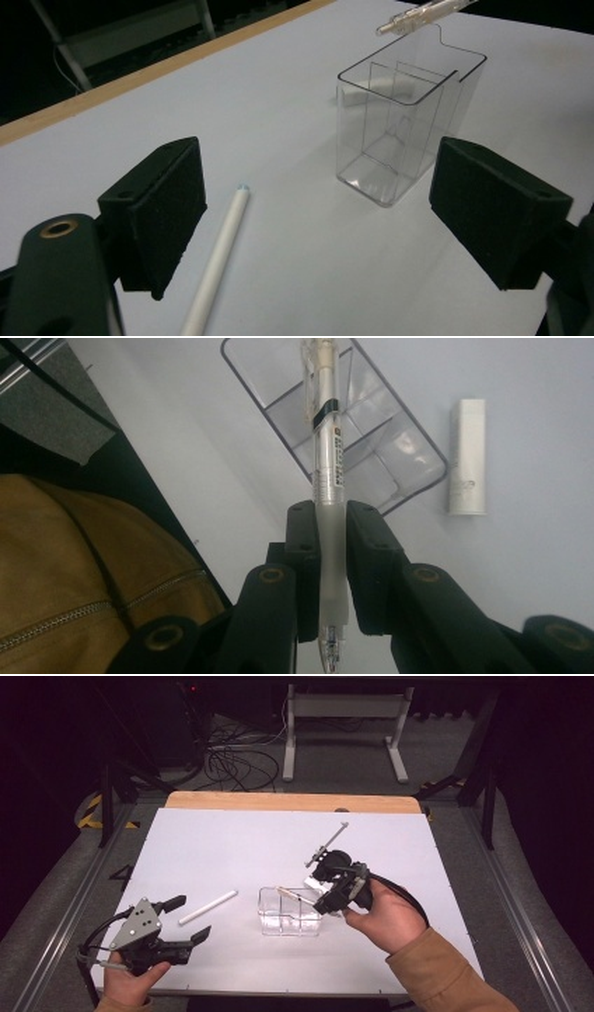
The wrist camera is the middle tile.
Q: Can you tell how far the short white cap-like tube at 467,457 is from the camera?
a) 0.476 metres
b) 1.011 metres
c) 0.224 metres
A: c)
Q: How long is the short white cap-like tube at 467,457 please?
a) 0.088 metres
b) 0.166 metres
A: a)
